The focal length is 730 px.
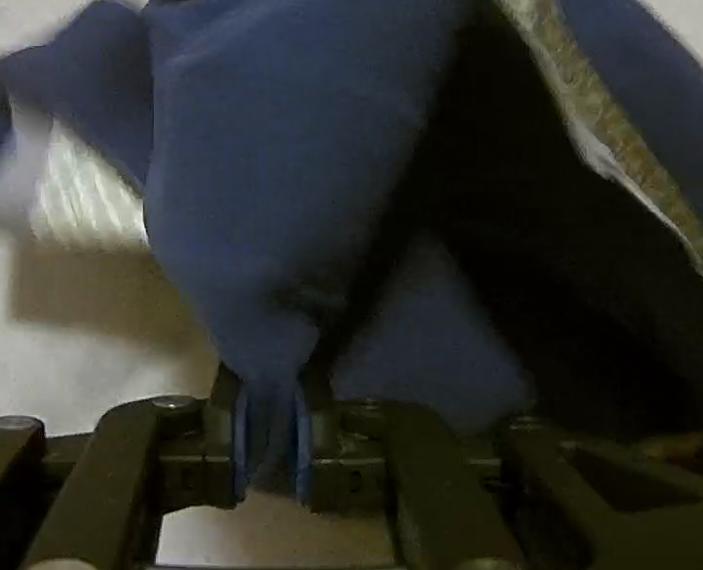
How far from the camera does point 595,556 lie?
2.67 inches

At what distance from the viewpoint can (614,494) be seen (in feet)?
0.280

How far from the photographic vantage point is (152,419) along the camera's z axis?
0.102 m

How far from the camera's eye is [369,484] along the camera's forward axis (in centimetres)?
10.1

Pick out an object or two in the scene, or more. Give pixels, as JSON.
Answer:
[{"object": "navy garment", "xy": [289, 99]}]

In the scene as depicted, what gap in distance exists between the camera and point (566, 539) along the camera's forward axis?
7.5 cm

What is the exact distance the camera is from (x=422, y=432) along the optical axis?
101 mm

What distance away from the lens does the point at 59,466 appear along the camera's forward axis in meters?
0.090

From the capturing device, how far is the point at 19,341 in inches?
13.47
